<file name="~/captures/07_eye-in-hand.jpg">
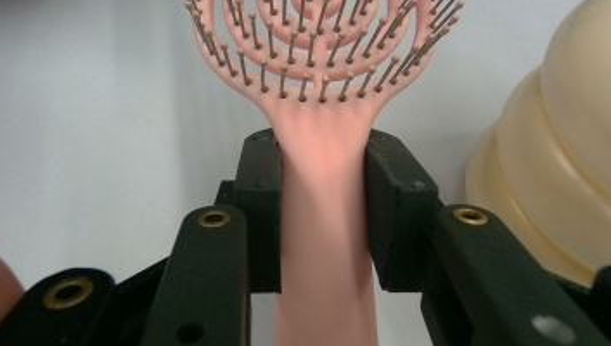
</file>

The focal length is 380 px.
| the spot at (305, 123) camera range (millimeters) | 90 |
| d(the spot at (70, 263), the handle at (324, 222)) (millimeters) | 136 |
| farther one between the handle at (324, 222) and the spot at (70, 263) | spot at (70, 263) |
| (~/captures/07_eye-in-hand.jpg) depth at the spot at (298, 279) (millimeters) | 91 |
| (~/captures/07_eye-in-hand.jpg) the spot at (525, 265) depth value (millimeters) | 62 |
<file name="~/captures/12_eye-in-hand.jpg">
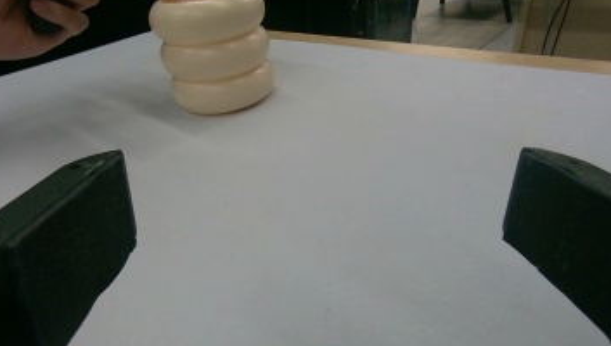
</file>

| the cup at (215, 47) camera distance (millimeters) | 316 |
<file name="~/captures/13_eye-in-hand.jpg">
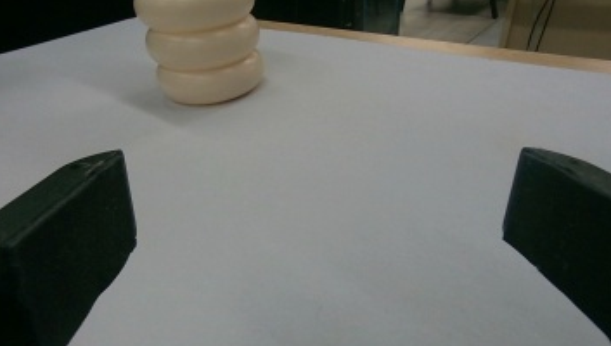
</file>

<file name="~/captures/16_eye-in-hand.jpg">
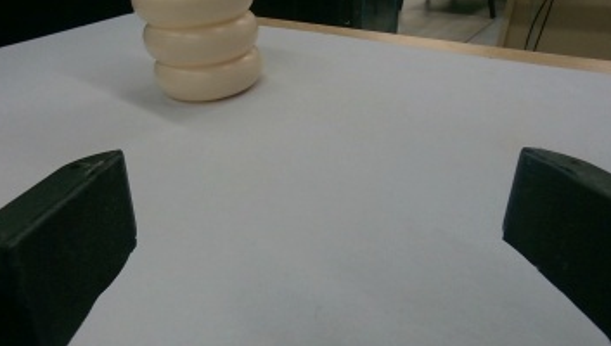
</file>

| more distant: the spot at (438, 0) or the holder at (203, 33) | spot at (438, 0) |
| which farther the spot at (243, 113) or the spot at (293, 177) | spot at (243, 113) |
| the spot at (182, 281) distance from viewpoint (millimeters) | 175 |
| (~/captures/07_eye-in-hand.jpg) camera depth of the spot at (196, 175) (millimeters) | 190 |
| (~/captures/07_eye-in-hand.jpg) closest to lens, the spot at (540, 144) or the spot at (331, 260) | spot at (331, 260) |
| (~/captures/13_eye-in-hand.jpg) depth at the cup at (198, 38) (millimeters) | 304 |
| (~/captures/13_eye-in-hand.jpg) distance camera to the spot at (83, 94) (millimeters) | 385 |
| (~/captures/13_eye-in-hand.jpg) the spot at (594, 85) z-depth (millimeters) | 317 |
